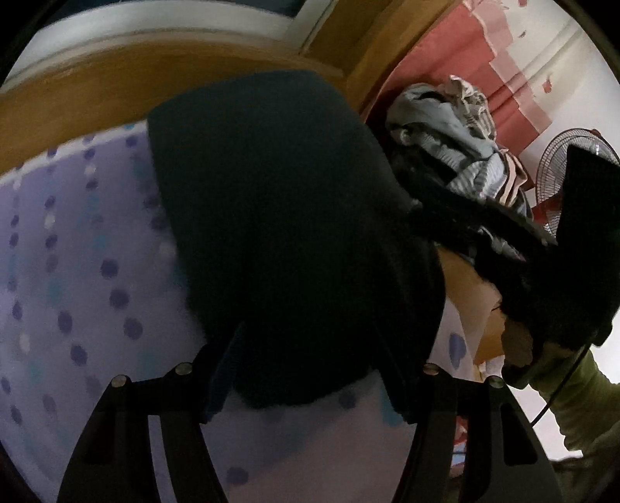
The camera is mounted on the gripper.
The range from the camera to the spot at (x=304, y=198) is 14 cm.
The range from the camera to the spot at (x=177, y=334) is 11 cm.
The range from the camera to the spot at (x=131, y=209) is 13 cm.
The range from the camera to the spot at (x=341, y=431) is 12 cm.
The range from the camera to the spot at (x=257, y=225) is 13 cm.
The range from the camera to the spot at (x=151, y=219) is 14 cm.
